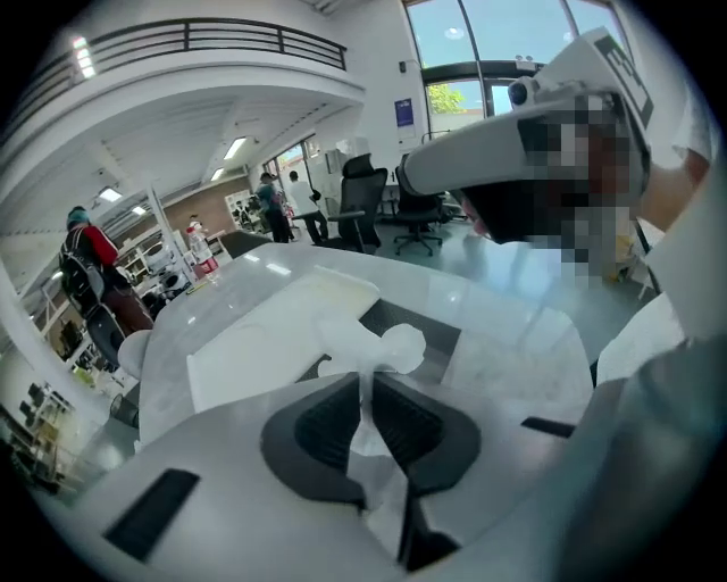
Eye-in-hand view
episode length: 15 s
Prompt: Report the depth value at pixel 410,289. Round it. Reply in plain English.
Response: Depth: 1 foot.

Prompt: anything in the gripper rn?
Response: Yes, a thin, soft-looking white item is between the dark jaws.

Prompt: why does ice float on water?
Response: Water expands as it freezes, so ice is less dense than liquid water.

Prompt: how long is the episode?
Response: 15 s

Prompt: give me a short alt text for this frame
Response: Fisheye view over a pale tabletop in a bright, high-ceilinged workspace with people in the background.

Prompt: From the camera, how far is pixel 392,247? Round it. Reply in plain English.
Response: It's about 8 feet away.

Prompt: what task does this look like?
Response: Handling a thin white item at a table

